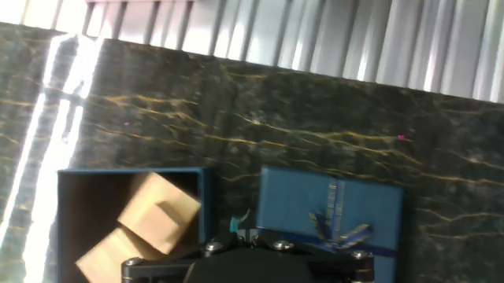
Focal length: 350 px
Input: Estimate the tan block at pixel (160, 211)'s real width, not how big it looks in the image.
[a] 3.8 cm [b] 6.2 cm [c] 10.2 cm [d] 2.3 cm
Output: b
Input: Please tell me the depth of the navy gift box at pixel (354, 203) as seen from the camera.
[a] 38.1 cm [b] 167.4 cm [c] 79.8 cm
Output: a
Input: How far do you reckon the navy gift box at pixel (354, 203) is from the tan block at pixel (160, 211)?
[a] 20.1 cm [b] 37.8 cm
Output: a
